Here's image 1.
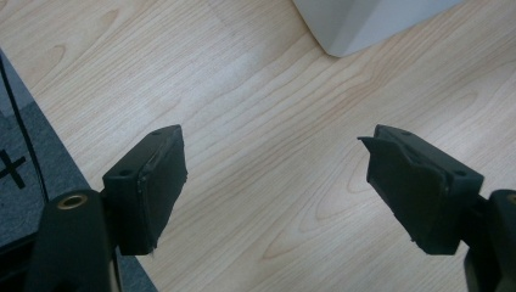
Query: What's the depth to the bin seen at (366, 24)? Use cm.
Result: 15.6 cm.
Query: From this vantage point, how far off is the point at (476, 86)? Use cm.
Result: 20.1 cm.
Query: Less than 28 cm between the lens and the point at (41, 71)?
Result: Yes.
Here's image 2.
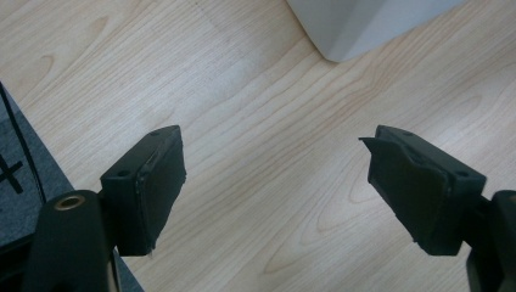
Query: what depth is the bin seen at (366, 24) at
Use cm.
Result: 14.2 cm.
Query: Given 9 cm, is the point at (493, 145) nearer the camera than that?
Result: No.
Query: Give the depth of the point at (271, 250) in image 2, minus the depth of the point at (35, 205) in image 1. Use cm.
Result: -60.9 cm.
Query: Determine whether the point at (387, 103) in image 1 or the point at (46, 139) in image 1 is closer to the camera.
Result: The point at (387, 103) in image 1.
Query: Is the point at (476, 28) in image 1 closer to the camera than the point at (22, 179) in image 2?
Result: Yes.
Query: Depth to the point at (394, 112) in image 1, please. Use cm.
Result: 19.7 cm.
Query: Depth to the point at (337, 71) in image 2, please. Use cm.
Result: 19.5 cm.
